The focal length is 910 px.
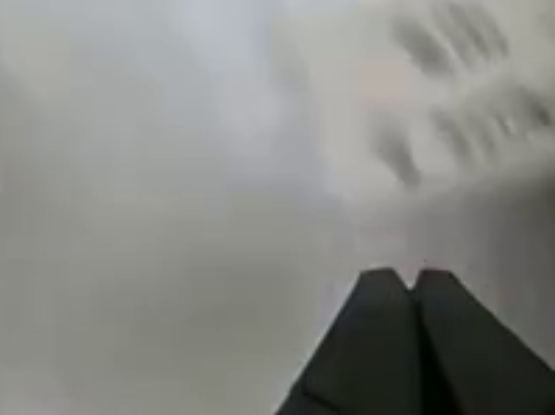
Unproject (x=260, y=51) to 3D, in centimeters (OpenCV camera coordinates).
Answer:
(-0.3, -2.5, 14.6)

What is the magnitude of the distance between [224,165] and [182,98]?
0.49 inches

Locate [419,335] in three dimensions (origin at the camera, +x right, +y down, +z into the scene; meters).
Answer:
(0.014, 0.012, 0.087)

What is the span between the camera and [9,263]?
0.141m

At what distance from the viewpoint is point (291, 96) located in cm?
14.7

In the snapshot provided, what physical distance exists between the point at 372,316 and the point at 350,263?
61 mm

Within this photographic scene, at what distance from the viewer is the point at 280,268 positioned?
5.85 inches

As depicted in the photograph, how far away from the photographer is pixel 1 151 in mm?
140

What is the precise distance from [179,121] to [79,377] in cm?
4.3

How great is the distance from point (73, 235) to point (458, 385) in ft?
0.269

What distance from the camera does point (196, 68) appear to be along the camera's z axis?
144 millimetres

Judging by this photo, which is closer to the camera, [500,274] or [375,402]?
[375,402]

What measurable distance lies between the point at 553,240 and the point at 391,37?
4.7 cm

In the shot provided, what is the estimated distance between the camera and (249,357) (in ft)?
0.487

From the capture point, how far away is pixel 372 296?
0.097 metres

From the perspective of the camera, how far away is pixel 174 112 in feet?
0.471

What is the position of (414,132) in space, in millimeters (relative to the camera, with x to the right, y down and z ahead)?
(23, -13, 151)

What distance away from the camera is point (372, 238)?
0.152 m

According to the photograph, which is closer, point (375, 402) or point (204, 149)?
point (375, 402)
